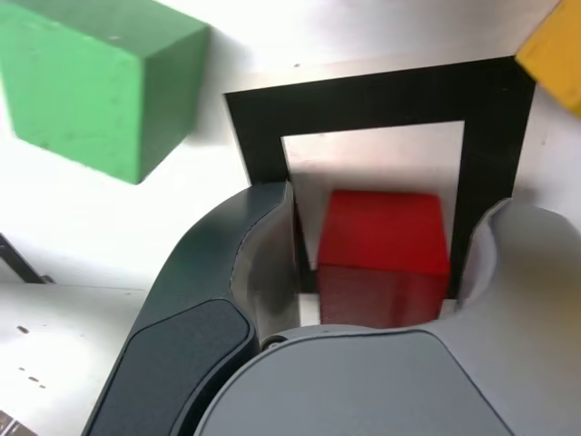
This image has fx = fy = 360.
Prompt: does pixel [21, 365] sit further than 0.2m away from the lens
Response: yep

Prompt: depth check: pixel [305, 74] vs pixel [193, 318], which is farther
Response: pixel [305, 74]

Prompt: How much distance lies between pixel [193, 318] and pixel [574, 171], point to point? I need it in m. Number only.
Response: 0.126

